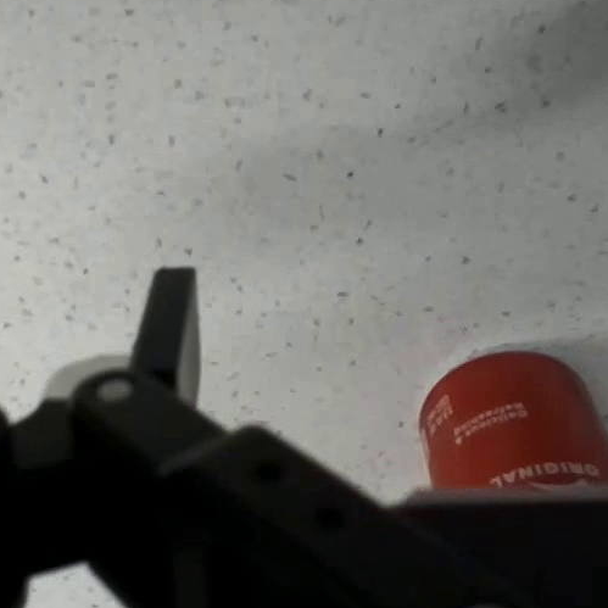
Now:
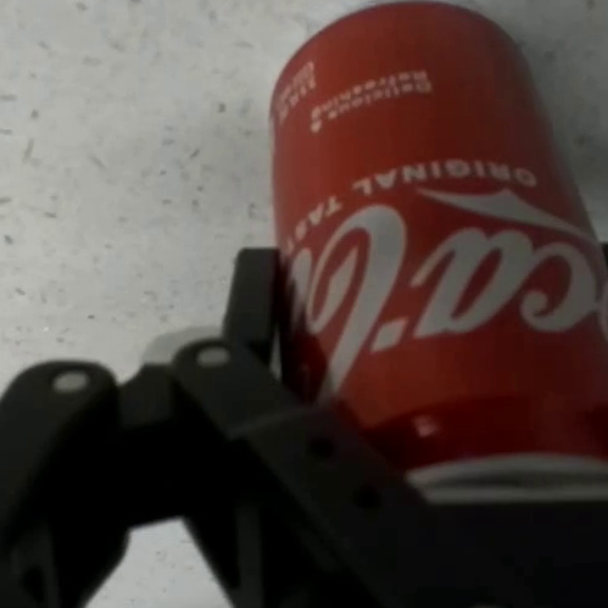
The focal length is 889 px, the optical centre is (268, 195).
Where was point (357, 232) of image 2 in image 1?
hidden
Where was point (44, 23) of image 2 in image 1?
[295, 379]
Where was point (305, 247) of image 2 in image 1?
hidden
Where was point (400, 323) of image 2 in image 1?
hidden
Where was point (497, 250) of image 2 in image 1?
hidden
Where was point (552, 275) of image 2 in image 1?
out of view
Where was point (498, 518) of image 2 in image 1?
on the gripper
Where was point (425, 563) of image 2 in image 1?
on the gripper
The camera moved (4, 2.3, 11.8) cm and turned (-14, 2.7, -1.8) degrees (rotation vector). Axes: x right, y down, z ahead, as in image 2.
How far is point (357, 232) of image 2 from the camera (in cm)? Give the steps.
Match in image 1: hidden, so can't triangulate
Depth by eye ≈ 14.3 cm
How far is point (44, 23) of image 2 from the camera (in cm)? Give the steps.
Match in image 1: (295, 379)
Lens distortion: small
Without the rotation = (295, 379) rotated by (14, -2.7, 1.8) degrees = (250, 159)
Parallax in x = 250 - 44 = 206 px
Pixels from centre = 250 - 268 = -18 px
Depth = (focal length · move right - pixels from centre · move ahead) / parallax = (889 · 4 - (-18) · 11.8) / 206 = (3556 - (-212.4)) / 206 = 3768.4 / 206 = 18.3 cm
